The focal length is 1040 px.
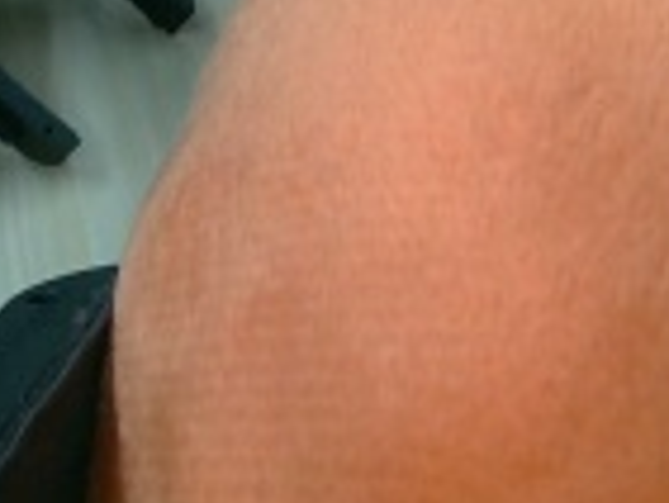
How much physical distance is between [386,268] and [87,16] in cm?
40.6

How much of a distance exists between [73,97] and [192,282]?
1.166 ft

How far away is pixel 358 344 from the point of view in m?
0.065

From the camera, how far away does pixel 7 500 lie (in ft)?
0.225

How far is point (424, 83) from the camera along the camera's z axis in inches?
2.66

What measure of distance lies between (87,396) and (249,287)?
0.065 feet

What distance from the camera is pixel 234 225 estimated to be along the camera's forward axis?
0.234ft

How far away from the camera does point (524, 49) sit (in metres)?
0.067

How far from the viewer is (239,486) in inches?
2.67

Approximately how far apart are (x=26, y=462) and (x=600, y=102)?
45 millimetres

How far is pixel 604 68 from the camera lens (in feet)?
0.217

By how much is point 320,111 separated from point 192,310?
16 mm

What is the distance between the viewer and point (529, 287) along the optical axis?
0.063 m

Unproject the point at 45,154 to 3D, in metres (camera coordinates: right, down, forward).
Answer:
(-0.103, -0.035, 0.372)

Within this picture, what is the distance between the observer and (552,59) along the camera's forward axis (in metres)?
0.067

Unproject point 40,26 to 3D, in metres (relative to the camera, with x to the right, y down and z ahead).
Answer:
(-0.124, -0.095, 0.440)

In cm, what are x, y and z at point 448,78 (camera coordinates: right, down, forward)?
(0.7, -1.1, 6.7)

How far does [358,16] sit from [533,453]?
3.2cm
